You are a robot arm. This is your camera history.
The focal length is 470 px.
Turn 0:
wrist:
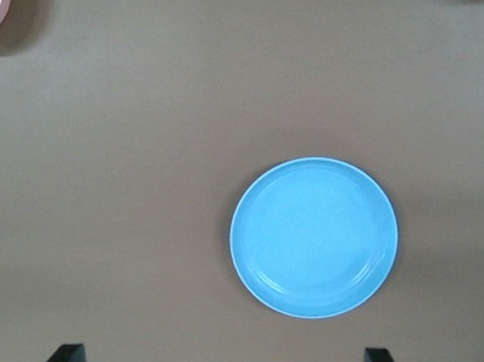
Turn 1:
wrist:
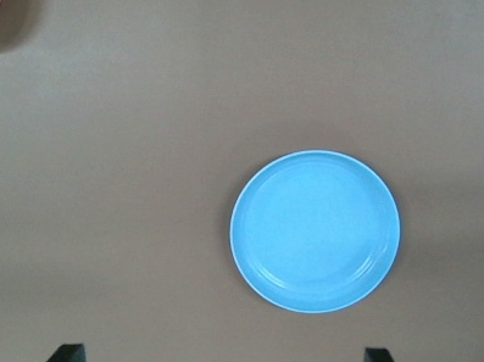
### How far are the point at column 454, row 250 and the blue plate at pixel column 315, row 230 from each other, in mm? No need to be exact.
My estimate is 173 millimeters.

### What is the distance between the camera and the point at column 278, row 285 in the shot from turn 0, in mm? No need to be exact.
Estimated at 580 millimeters.

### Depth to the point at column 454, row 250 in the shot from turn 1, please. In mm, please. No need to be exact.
Approximately 564 millimeters.

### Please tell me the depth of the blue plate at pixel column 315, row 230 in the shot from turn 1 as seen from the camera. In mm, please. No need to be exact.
Roughly 564 millimeters from the viewpoint.

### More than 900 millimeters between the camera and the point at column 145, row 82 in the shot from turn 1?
nope

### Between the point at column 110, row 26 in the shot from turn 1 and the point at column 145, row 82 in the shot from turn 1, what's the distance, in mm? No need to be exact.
Estimated: 72 millimeters.

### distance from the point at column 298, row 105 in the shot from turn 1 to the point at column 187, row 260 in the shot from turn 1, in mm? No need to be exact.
Around 231 millimeters, point to point.

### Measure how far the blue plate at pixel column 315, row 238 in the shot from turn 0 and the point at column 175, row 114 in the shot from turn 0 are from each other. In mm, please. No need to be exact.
About 223 millimeters apart.

